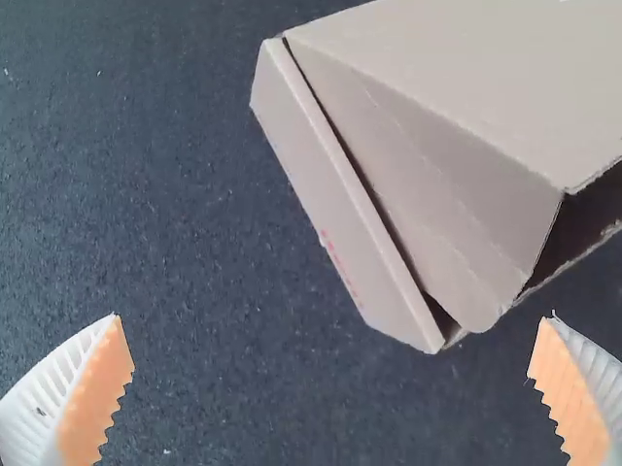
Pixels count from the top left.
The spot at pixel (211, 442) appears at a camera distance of twenty-five centimetres.
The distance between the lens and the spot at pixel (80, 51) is twenty-four centimetres.
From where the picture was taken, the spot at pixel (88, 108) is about twenty-four centimetres away.
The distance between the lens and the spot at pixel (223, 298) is twenty-five centimetres.
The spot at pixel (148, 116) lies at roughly twenty-five centimetres from the camera.
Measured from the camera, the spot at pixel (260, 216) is twenty-six centimetres away.
